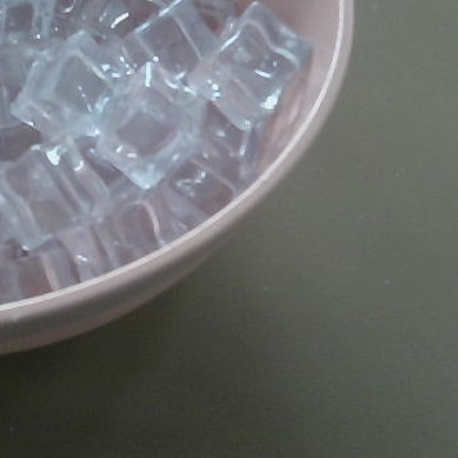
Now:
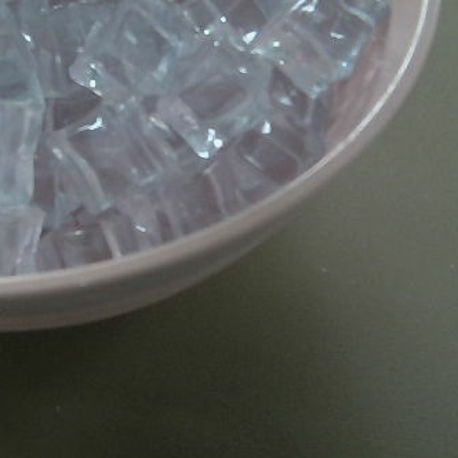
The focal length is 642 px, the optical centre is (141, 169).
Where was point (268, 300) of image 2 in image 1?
[213, 317]
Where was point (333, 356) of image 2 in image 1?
[273, 370]
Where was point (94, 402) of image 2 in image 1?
[46, 420]
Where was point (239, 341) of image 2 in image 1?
[185, 358]
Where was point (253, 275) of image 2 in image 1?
[198, 294]
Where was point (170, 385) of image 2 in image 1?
[119, 402]
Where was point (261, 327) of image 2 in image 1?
[206, 344]
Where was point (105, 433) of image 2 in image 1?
[56, 451]
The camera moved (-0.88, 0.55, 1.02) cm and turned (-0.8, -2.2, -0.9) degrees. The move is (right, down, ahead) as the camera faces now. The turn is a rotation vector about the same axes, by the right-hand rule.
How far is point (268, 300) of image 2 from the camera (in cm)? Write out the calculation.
In image 1: (213, 317)
Lens distortion: small
Without the rotation = (213, 317) rotated by (0.8, 2.2, 0.9) degrees = (236, 310)
Disparity in x = 236 - 268 = -32 px
Pixels from centre = 236 - 141 = 95 px
Depth = (focal length · move right - pixels from centre · move ahead) / disparity = (642 · (-0.88) - 95 · 1.02) / (-32) = (-564.96 - 96.9) / (-32) = -661.86 / (-32) = 20.7 cm
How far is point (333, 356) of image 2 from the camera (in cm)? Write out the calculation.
In image 1: (273, 370)
Lens distortion: small
Without the rotation = (273, 370) rotated by (0.8, 2.2, 0.9) degrees = (295, 364)
Disparity in x = 295 - 333 = -38 px
Pixels from centre = 295 - 141 = 154 px
Depth = (focal length · move right - pixels from centre · move ahead) / disparity = (642 · (-0.88) - 154 · 1.02) / (-38) = (-564.96 - 157.08) / (-38) = -722.04 / (-38) = 19.0 cm
